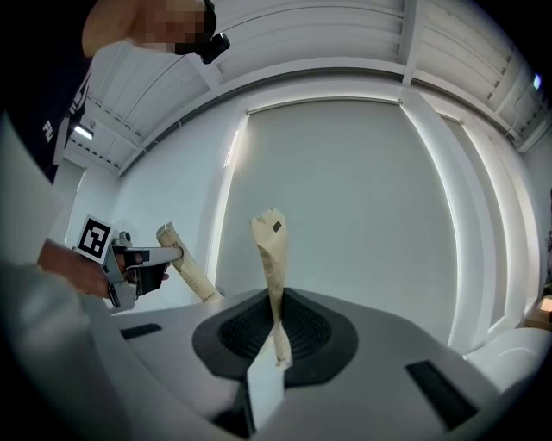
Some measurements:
nearer to lens (the surface at (209,160) / the surface at (370,289)) - the surface at (370,289)
Euclidean distance the surface at (204,124) to the surface at (370,289) - 190.1 cm
d_depth(the surface at (204,124), the surface at (270,282)) - 97.6 cm
depth to the surface at (247,111) - 110.5 cm
nearer to lens (the surface at (252,114) / the surface at (226,134)) - the surface at (226,134)
true distance the surface at (226,134) to the surface at (270,282) - 117.4 cm
